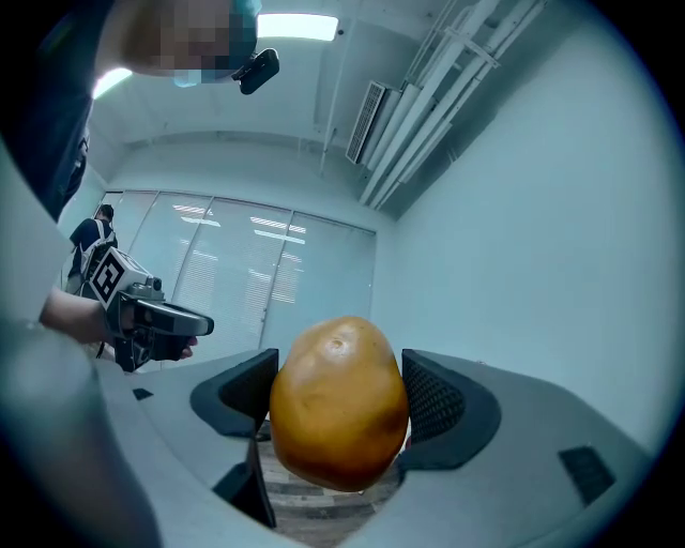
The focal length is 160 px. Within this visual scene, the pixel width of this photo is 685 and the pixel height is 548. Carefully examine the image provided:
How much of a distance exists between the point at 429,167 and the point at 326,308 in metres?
2.171

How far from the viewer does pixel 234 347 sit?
147.7cm

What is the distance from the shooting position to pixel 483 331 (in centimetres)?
80.2

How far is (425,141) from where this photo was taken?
1.269m

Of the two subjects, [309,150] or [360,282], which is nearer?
[360,282]

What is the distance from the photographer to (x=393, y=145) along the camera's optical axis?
1.391 metres

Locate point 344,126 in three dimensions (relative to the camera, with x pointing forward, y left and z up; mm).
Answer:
(1858, -26, 2069)

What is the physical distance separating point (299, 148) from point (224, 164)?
4.139ft

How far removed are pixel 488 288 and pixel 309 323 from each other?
165.5cm

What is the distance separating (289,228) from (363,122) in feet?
4.885

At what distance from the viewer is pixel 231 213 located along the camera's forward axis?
72.23 inches

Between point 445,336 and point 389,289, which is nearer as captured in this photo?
point 445,336

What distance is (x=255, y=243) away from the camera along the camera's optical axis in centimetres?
182.1

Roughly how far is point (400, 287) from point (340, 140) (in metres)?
2.247

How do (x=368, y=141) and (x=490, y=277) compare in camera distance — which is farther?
(x=368, y=141)

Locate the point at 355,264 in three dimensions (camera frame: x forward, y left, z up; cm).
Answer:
(205.4, -17.3, 8.4)

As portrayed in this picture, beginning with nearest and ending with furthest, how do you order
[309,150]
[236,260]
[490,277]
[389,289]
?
[490,277], [236,260], [389,289], [309,150]

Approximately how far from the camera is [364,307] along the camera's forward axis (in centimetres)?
192.3

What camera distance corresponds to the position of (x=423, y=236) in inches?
65.86

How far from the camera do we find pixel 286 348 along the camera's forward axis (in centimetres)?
159.9

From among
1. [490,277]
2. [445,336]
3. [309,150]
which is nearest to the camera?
[490,277]

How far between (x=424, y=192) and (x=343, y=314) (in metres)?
1.795

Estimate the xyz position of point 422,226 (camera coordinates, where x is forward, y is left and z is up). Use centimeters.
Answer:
(172.3, -92.3, 52.1)
